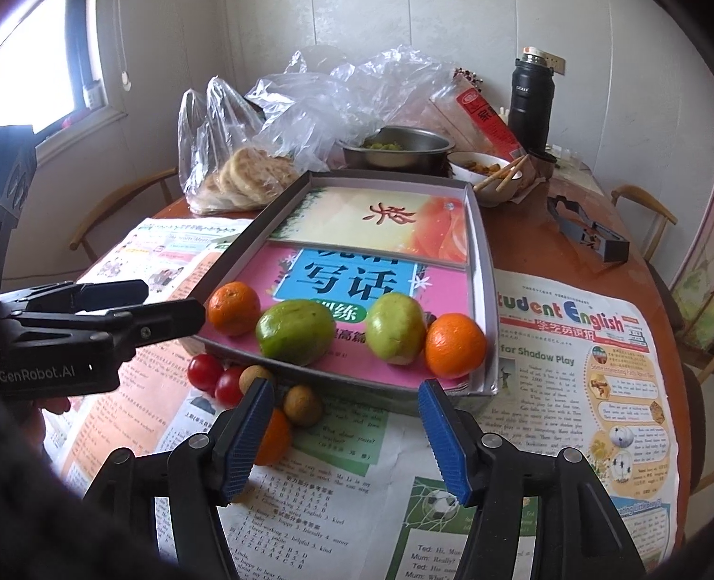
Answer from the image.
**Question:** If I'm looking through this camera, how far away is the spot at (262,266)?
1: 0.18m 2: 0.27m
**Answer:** 2

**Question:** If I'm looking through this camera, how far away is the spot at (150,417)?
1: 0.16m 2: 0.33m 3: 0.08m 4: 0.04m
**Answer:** 1

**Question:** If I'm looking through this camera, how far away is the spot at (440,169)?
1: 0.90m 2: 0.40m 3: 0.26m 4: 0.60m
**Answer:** 2

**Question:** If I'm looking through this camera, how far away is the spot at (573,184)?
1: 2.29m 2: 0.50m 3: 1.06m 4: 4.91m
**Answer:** 2

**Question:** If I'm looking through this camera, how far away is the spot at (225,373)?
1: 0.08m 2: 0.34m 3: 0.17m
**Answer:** 3

